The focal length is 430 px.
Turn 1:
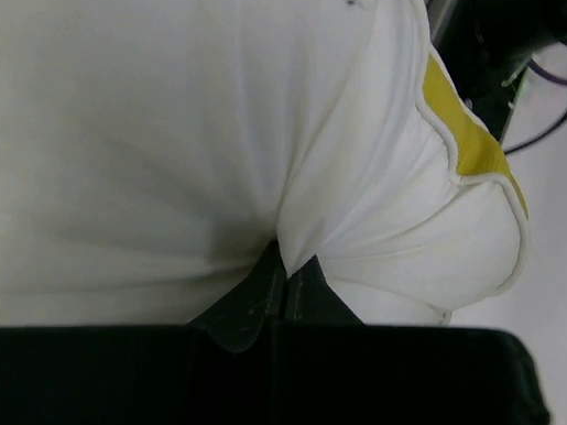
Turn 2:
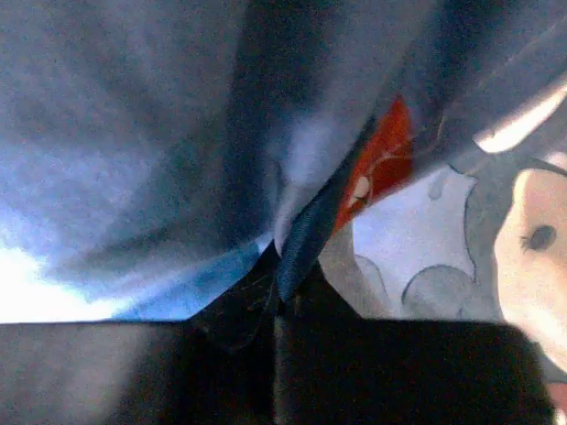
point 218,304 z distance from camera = 9.4 cm
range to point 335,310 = 8.8 cm
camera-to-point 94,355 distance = 3.4 cm
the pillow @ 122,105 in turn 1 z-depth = 16.0 cm
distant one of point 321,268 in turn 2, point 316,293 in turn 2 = Point 321,268 in turn 2
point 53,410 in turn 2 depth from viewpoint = 3.1 cm
